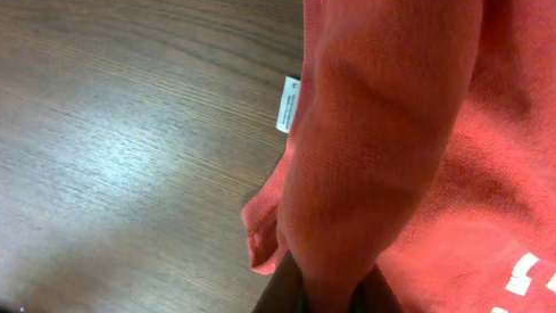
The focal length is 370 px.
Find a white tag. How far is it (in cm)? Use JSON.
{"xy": [290, 95], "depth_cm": 22.3}
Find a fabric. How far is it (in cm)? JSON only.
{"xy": [484, 170], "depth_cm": 15.6}
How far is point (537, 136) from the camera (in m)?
0.138
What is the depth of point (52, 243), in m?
0.327
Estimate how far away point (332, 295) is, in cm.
7.2
